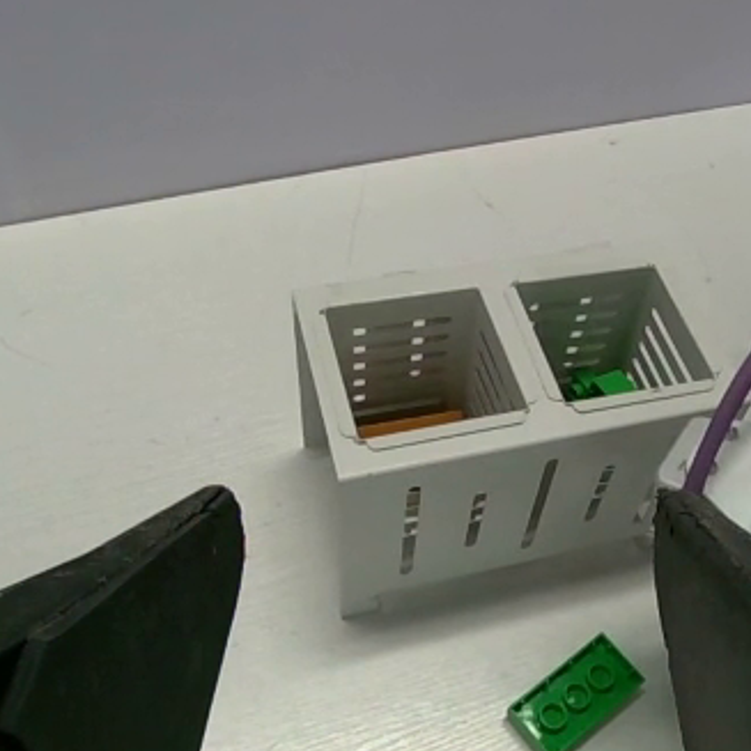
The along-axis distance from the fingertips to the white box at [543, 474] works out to 0.150 metres.
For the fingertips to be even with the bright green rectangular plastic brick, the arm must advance 0.093 metres.
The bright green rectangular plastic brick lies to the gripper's right.
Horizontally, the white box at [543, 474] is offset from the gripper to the right.
